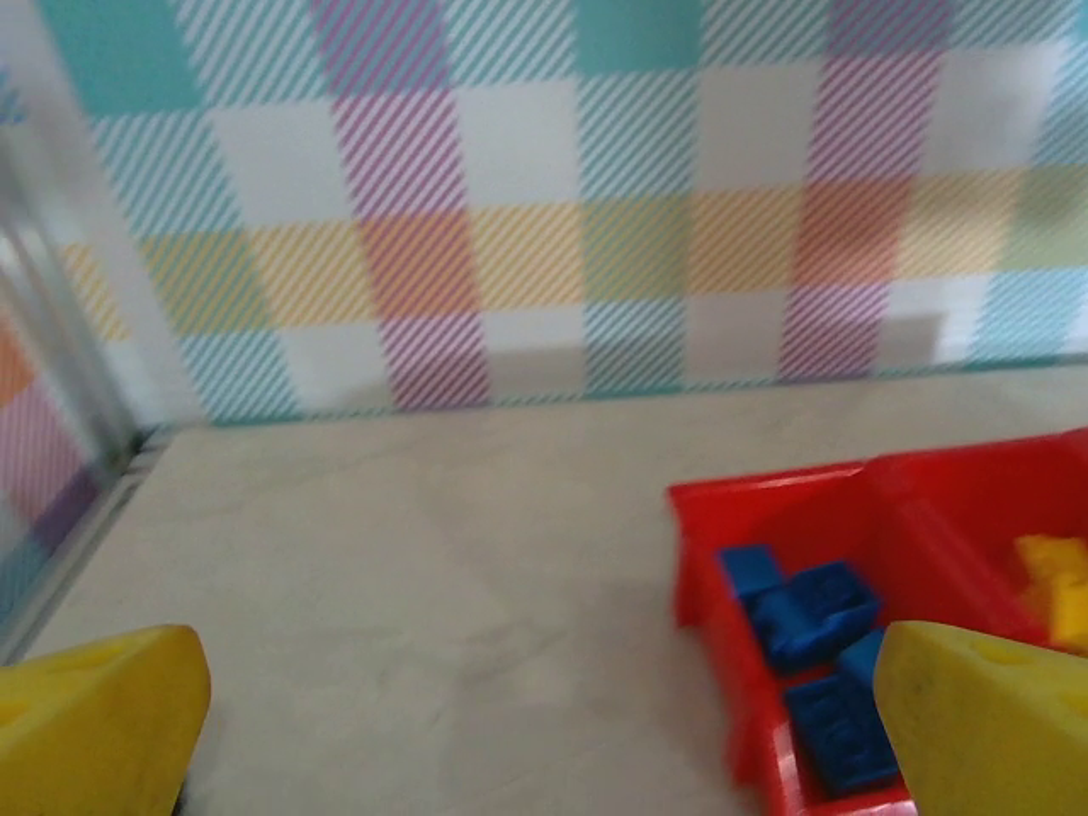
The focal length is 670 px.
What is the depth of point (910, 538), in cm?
33.7
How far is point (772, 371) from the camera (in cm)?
60.6
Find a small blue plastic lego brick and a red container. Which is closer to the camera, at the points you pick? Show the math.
Small blue plastic lego brick: pixel (753, 570), depth ≈ 37.1 cm
Red container: pixel (927, 522), depth ≈ 33.6 cm
Depths: 33.6 < 37.1
Answer: red container
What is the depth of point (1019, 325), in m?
0.591
